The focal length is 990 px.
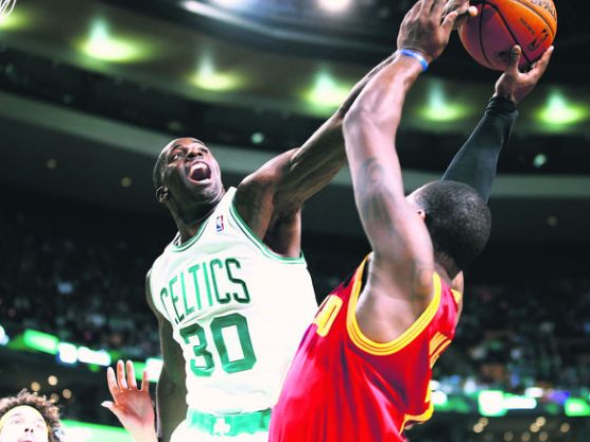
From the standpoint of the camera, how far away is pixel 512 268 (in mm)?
23629

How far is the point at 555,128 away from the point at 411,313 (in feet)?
65.4

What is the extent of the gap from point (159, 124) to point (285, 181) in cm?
1645

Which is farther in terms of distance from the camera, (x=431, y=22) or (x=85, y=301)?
(x=85, y=301)

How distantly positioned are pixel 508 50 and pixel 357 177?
129 cm

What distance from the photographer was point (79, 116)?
18.7 m

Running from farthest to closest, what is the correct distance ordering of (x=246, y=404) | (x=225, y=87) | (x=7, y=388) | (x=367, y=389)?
(x=225, y=87), (x=7, y=388), (x=246, y=404), (x=367, y=389)

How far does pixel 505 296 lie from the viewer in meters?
22.6

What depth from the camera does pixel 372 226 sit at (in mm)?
2425

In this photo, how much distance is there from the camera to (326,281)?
22.0 meters

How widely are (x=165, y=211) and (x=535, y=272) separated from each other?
29.1ft

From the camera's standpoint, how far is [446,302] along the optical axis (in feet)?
8.33

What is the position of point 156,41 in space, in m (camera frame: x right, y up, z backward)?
(-2.49, 3.22, -17.91)

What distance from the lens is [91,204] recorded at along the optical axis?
71.3 feet

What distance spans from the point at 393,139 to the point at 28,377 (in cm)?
1515

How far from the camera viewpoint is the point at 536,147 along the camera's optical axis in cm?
2189

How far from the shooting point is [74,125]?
61.0 ft

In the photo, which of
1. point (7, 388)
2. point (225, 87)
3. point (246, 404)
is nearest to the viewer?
point (246, 404)

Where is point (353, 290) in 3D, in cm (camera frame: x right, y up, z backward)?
(15, -18, -254)

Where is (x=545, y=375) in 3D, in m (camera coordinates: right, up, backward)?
(4.86, -3.00, -19.07)

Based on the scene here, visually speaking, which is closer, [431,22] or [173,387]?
[431,22]

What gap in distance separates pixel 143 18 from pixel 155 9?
0.87 feet

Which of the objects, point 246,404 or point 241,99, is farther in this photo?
point 241,99
